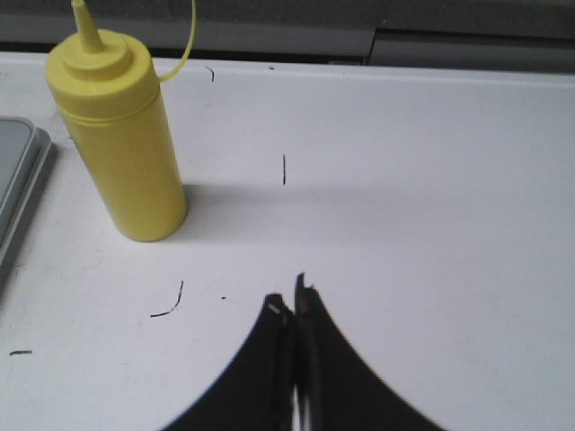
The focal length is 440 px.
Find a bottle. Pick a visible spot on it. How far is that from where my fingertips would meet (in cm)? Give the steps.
Where the fingertips would meet: at (296, 326), depth: about 11.7 cm
Bottle: at (101, 74), depth: about 24.8 cm
Forward = object depth - fingertip depth = 24.8 - 11.7 = 13.1 cm
Right of the fingertips: about -10.5 cm
Down from the fingertips: about -10.5 cm
Distance = sqrt(forward^2 + right^2 + down^2) = sqrt(13.1^2 + (-10.5)^2 + (-10.5)^2) = 19.8 cm
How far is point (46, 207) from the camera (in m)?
0.390
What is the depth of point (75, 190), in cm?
40.2
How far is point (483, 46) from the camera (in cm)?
52.1
